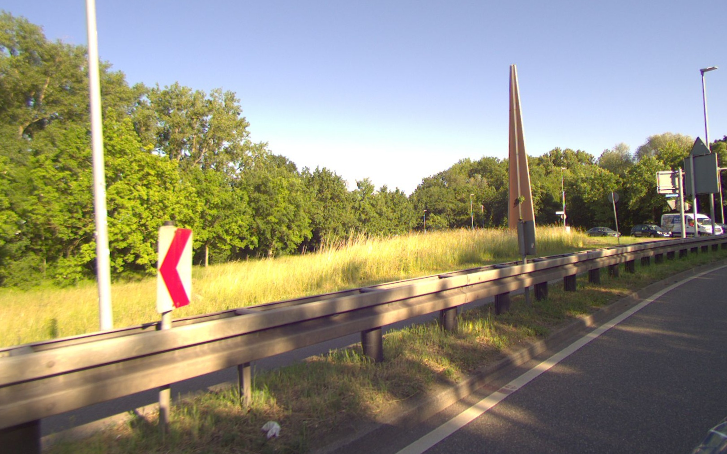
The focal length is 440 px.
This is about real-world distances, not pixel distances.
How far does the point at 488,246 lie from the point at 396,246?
12.8 ft

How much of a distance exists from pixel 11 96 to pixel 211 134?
24620 millimetres

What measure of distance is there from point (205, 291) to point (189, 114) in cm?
6813

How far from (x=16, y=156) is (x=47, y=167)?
861 inches

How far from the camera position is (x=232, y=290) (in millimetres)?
11042

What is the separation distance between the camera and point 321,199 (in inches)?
2939

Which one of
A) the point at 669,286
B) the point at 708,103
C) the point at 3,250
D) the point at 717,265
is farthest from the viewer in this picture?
the point at 3,250

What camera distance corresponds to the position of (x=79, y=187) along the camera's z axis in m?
37.0

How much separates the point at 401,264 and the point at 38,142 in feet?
183

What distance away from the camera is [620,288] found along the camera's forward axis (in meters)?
8.11

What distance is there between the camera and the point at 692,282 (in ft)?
32.0

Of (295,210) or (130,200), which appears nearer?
(130,200)

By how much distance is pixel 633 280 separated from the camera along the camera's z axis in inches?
359

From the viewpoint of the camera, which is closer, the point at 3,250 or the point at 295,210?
the point at 3,250

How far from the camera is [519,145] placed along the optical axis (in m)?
30.5

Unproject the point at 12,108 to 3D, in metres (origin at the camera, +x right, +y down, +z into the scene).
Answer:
(-42.37, -13.71, 53.52)

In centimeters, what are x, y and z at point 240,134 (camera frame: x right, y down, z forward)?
(-2142, -1542, 7698)

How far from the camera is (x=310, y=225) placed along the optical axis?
2829 inches

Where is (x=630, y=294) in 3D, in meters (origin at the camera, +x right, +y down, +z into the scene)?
(4.72, 1.14, 7.84)

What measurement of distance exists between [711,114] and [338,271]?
20898 millimetres

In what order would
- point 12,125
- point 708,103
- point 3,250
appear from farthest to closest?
point 12,125 > point 3,250 > point 708,103

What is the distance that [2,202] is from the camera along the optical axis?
1211 inches

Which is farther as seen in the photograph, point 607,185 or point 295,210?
point 607,185
